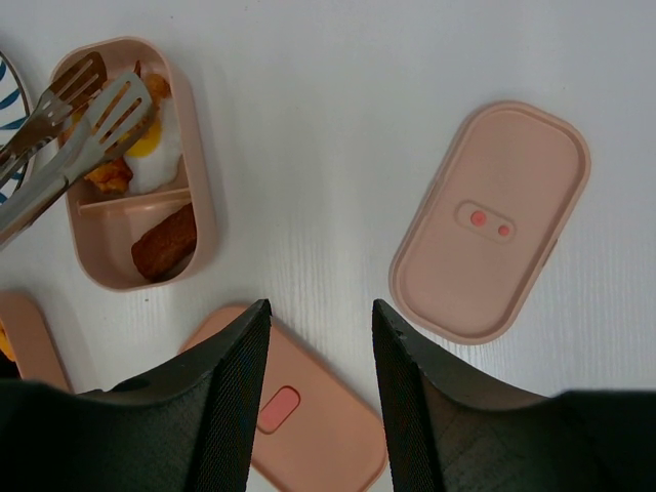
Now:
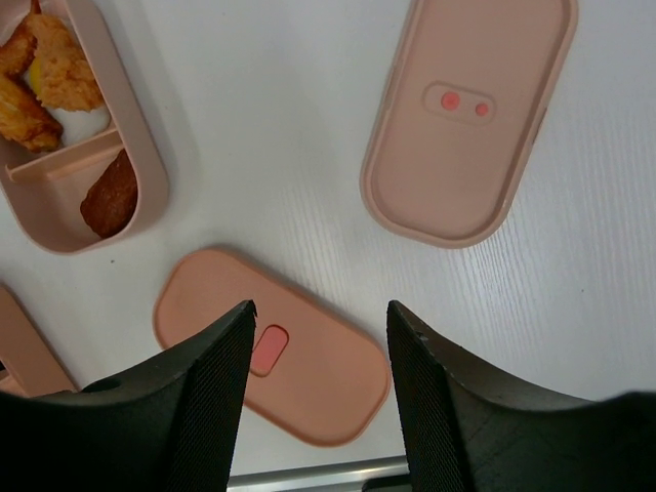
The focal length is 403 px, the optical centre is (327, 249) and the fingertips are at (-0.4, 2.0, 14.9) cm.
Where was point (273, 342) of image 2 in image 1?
[284, 402]
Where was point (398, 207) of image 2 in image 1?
[420, 300]
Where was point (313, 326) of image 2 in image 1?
[323, 391]
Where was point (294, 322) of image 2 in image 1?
[307, 385]
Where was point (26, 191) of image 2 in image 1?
[87, 224]
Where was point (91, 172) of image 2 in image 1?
[149, 218]
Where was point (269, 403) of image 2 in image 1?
[271, 463]
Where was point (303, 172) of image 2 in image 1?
[341, 255]
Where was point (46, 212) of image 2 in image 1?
[99, 246]
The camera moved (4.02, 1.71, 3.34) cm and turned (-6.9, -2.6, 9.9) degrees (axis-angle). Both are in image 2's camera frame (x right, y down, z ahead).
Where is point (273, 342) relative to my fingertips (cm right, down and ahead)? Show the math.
In image 1: (284, 402)
Lens distortion: small
Without the rotation = (284, 402) rotated by (6.9, 2.6, -9.9) degrees = (325, 352)
Parallax in x = 325 - 273 = 52 px
Pixels from centre = 325 - 327 = -2 px
Depth = (focal length · move right - pixels from centre · move ahead) / parallax = (403 · 4.02 - (-2) · 3.34) / 52 = (1620.06 - (-6.68)) / 52 = 1626.74 / 52 = 31.3 cm
Right of the camera = (x - centre x) · depth / focal length = (273 - 327) · 31.3 / 403 = -4.2 cm
Down from the camera = (y - centre y) · depth / focal length = (342 - 249) · 31.3 / 403 = 7.2 cm
From the fingertips = (right, down, depth) - fingertips = (-4.2, 7.2, 31.3) - (-0.4, 2.0, 14.9) = (-3.8, 5.2, 16.4) cm
Between the fingers? no
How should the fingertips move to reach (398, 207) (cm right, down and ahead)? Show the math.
In image 1: (420, 300)
Lens distortion: small
Without the rotation = (420, 300) rotated by (6.9, 2.6, -9.9) degrees = (442, 233)
Parallax in x = 442 - 398 = 44 px
Pixels from centre = 442 - 327 = 115 px
Depth = (focal length · move right - pixels from centre · move ahead) / parallax = (403 · 4.02 - 115 · 3.34) / 44 = (1620.06 - 384.1) / 44 = 1235.96 / 44 = 28.1 cm
Right of the camera = (x - centre x) · depth / focal length = (398 - 327) · 28.1 / 403 = 5.0 cm
Down from the camera = (y - centre y) · depth / focal length = (207 - 249) · 28.1 / 403 = -2.9 cm
From the fingertips = (right, down, depth) - fingertips = (5.0, -2.9, 28.1) - (-0.4, 2.0, 14.9) = (5.4, -4.9, 13.2) cm
Between the fingers? no
